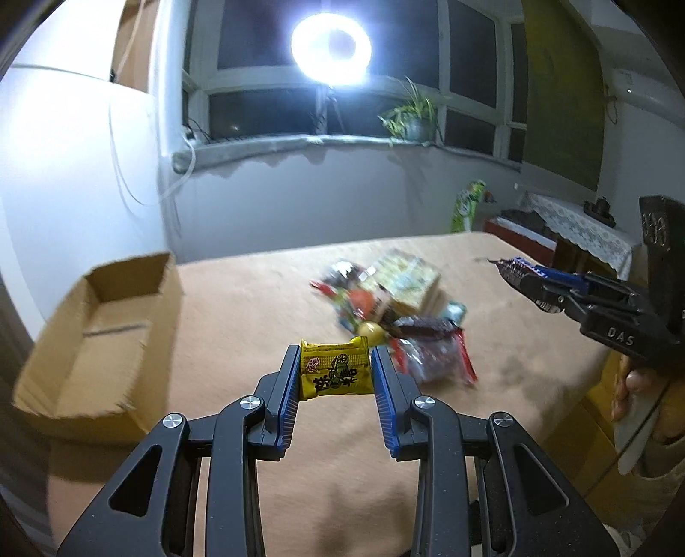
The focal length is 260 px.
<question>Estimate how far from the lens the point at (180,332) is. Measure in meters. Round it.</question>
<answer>Around 0.27 m</answer>
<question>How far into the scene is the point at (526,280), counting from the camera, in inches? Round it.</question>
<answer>Around 6 in</answer>
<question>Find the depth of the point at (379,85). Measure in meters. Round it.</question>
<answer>Around 1.30 m</answer>
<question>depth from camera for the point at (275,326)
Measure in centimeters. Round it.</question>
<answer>Around 29 cm</answer>
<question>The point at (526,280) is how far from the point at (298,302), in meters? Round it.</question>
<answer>Around 0.26 m</answer>
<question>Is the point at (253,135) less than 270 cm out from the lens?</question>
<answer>Yep</answer>
